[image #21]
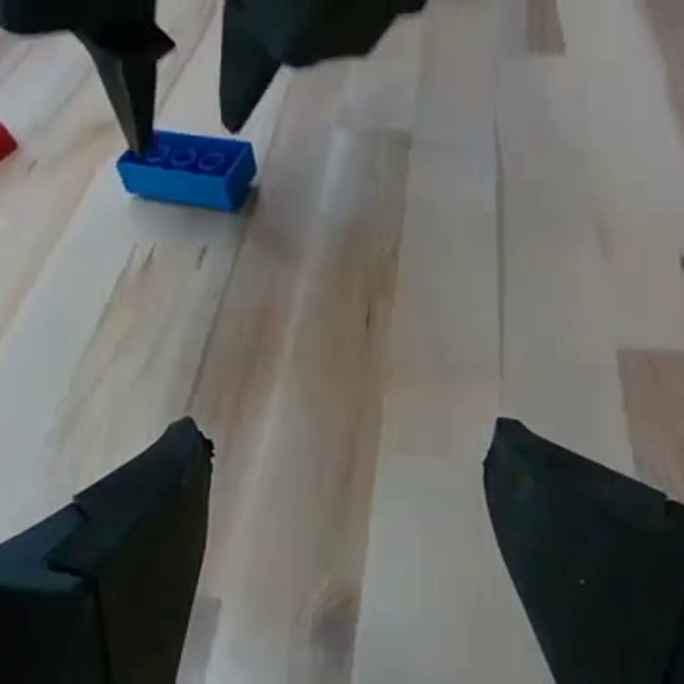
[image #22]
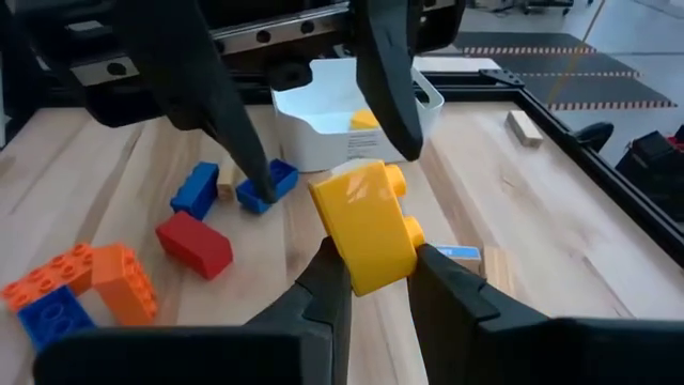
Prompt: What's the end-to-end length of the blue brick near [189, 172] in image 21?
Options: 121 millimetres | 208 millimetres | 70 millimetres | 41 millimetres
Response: 70 millimetres

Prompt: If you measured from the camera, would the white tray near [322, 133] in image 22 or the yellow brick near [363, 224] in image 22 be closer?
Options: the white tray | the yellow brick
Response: the yellow brick

